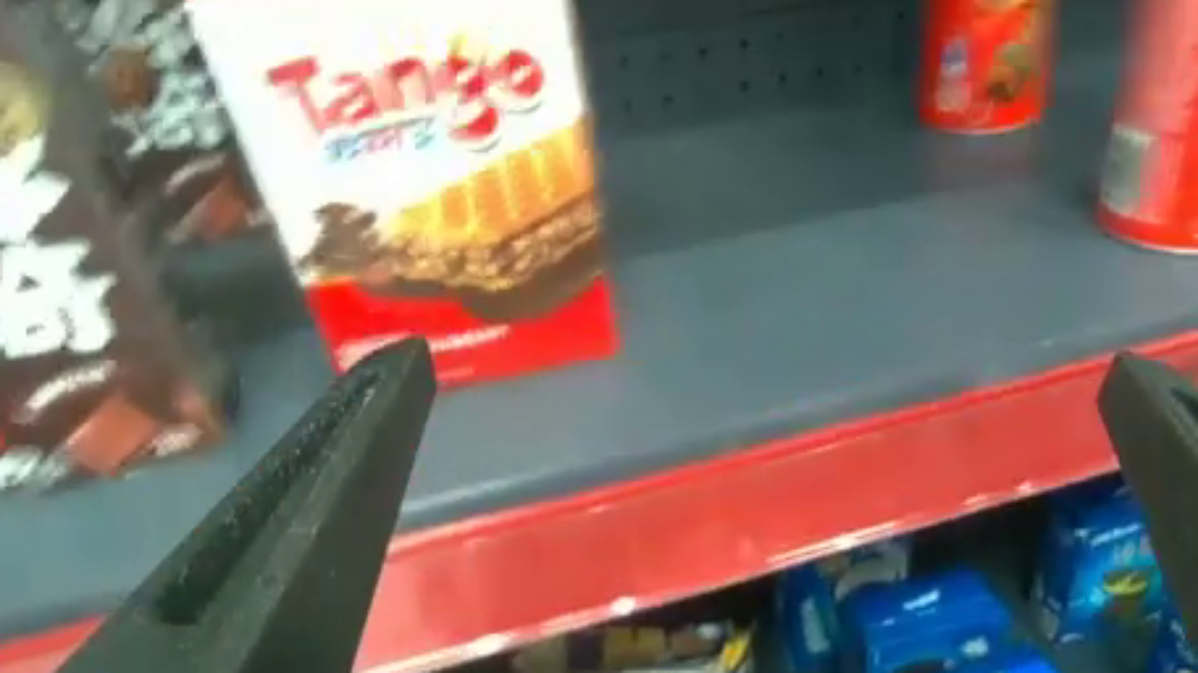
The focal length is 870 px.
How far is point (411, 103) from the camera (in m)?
0.247
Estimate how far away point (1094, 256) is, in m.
0.358
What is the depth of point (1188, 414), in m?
0.109
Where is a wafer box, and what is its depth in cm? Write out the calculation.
Pixel: (424, 153)
Opposite edges: (256, 183), (591, 134)
Size in pixels = √((591 − 256)² + (183 − 134)²) = 339 px
Real size ≈ 9.9 cm
Depth = focal length × real size / size in pixels = 870 × 9.9 / 339 = 25.4 cm
